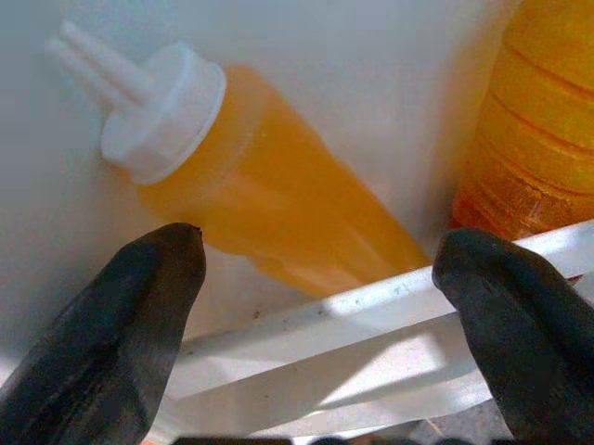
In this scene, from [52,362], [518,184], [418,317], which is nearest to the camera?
[52,362]

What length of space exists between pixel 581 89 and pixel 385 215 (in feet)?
0.256

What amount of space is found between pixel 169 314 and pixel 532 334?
6.8 centimetres

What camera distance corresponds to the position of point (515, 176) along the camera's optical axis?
0.435ft

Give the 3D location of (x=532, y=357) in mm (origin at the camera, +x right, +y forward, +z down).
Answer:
(41, 65, 23)

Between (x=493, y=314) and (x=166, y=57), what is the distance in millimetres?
91

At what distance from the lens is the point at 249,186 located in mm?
99

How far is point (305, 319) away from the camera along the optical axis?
0.100 metres

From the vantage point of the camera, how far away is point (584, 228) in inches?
4.29

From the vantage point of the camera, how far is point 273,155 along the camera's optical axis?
101 mm

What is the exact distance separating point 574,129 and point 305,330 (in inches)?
3.70

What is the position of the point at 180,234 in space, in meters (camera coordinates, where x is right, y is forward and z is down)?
(-0.027, 0.087, 0.002)

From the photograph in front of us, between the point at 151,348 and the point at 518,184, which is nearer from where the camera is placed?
the point at 151,348

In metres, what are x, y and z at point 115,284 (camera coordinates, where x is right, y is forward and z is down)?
(-0.032, 0.066, 0.011)

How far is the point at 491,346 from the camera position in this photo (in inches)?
3.06

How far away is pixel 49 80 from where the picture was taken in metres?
0.076

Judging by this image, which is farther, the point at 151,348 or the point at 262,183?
the point at 262,183

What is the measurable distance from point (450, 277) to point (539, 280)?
26 millimetres

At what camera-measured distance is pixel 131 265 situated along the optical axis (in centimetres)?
7.0

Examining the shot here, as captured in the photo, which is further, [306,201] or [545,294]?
[306,201]

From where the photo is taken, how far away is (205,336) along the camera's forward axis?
9.9 cm

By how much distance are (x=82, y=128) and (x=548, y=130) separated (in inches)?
5.02

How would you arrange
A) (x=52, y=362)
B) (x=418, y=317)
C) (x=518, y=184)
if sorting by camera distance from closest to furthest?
(x=52, y=362) → (x=418, y=317) → (x=518, y=184)
